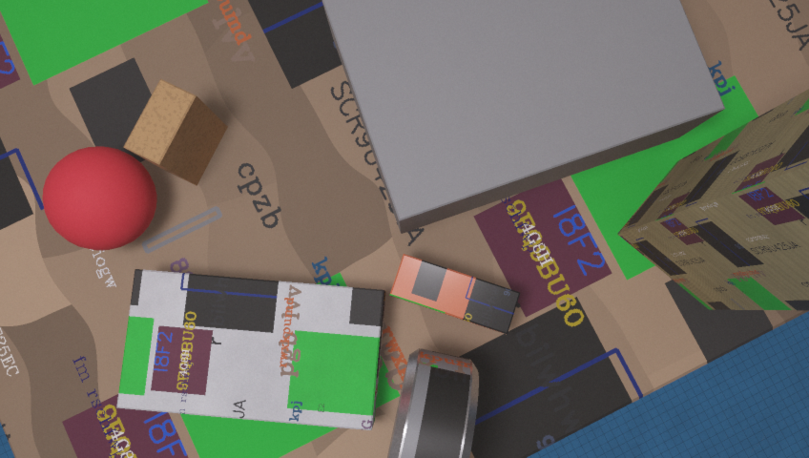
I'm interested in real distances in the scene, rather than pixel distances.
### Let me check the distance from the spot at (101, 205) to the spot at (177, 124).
Approx. 5.7 centimeters.

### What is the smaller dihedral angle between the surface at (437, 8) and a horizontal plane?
Approx. 0 degrees.

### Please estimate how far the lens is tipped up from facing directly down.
Approx. 7 degrees.

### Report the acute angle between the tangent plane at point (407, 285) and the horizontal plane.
Approx. 0 degrees.

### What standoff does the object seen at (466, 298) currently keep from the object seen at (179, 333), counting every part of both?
Approx. 0.3 centimeters.

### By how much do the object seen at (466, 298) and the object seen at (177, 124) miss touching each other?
Approx. 12.9 centimeters.

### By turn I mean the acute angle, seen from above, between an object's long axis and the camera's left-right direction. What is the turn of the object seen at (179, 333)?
Approx. 5 degrees.

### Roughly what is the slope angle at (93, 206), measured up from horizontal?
Approx. 24 degrees.

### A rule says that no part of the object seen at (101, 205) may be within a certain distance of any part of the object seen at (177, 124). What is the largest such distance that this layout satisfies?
Approx. 0.4 centimeters.

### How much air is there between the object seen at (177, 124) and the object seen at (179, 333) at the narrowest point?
Approx. 5.2 centimeters.

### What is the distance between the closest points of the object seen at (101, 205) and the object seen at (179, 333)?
Approx. 1.6 centimeters.

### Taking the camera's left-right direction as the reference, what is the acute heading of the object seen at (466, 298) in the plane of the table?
Approx. 18 degrees.

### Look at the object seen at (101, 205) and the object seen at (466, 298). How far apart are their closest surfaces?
Approx. 13.8 centimeters.

